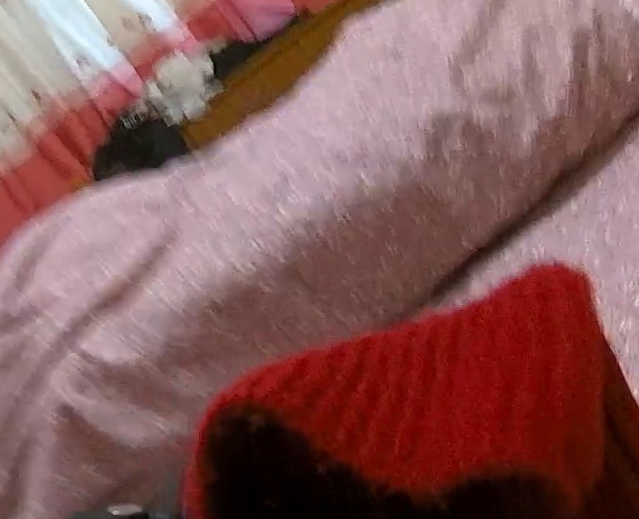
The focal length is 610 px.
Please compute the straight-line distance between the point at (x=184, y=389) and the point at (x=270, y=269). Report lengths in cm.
Looks like 12 cm.

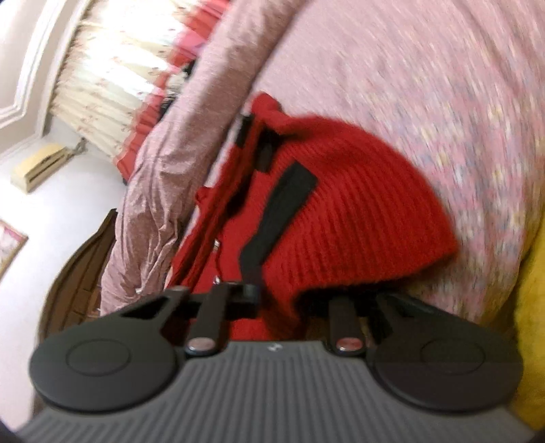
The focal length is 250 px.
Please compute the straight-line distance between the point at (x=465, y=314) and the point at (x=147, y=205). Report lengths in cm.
Looks like 81 cm.

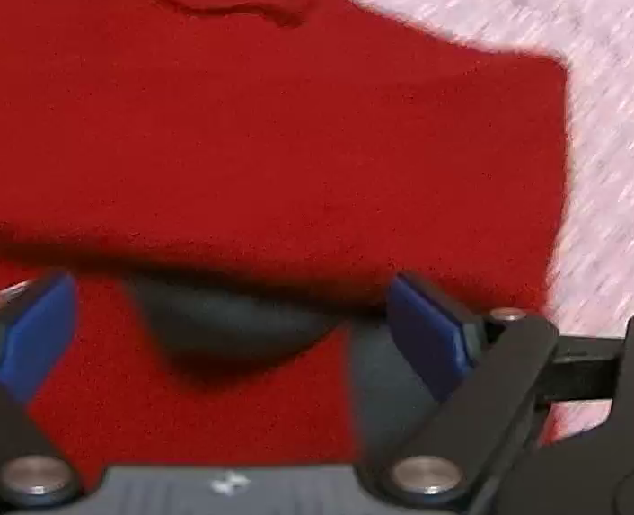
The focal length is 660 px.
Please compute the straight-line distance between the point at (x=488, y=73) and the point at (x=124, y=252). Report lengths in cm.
Looks like 20 cm.

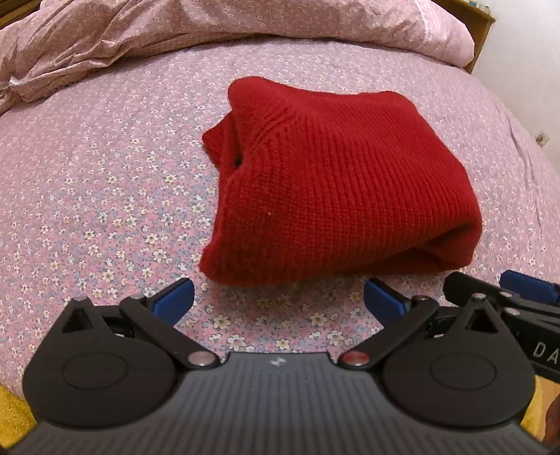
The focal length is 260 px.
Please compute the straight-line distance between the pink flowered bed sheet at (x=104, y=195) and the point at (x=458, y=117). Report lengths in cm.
Looks like 60 cm.

